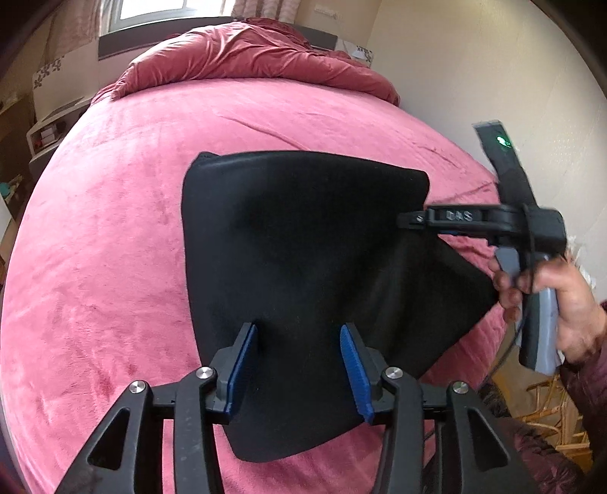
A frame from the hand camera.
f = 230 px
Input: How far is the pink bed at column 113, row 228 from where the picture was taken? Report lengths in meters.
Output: 0.204 meters
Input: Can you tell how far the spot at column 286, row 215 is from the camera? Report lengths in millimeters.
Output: 158 millimeters
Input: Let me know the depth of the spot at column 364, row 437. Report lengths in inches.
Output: 6.1 inches
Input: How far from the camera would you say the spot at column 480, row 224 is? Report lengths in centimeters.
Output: 14.0 centimeters
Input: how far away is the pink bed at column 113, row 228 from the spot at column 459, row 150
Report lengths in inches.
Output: 50.9 inches
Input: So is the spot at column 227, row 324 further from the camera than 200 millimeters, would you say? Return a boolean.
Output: False
